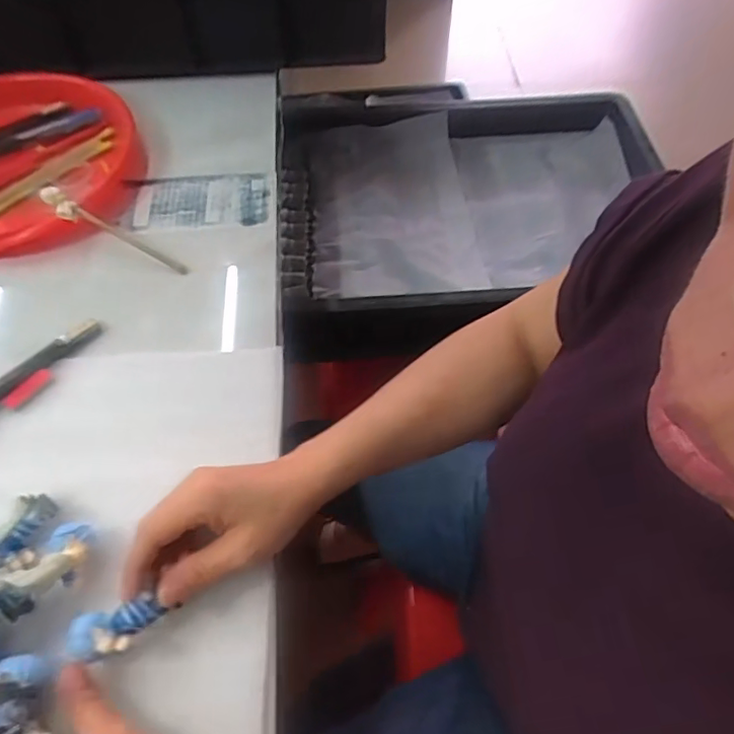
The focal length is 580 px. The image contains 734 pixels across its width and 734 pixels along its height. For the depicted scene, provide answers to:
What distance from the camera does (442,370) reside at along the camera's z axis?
413 millimetres

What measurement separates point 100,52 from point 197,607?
2.182 feet

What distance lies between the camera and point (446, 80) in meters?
2.10

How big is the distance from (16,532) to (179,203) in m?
0.35

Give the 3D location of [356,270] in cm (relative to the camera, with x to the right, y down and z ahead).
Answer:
(-1.5, -13.7, 82.2)

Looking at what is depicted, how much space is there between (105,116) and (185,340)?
0.31 m

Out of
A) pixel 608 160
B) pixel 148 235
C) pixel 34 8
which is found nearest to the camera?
pixel 148 235

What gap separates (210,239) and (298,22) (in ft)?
1.29

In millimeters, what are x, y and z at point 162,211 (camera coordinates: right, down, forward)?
(-204, -155, 580)

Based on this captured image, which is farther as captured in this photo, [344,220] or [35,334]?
[344,220]

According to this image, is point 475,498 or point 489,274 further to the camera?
point 489,274

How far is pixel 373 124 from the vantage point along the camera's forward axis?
94.8 cm

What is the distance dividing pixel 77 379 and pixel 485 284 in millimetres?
534

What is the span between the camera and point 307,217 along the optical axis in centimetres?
85.5

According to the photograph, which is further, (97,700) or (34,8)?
(34,8)

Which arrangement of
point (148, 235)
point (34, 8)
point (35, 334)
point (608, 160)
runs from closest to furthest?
point (35, 334) → point (148, 235) → point (34, 8) → point (608, 160)

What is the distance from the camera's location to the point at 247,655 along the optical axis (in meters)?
0.35

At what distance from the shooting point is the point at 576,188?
93.6 centimetres

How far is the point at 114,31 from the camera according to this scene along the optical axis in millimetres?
678

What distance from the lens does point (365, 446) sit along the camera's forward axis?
1.263 feet

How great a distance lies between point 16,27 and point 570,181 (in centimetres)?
78.7

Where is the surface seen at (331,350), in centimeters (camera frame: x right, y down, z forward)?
(-4.7, -2.2, 75.7)

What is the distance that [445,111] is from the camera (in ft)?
3.14
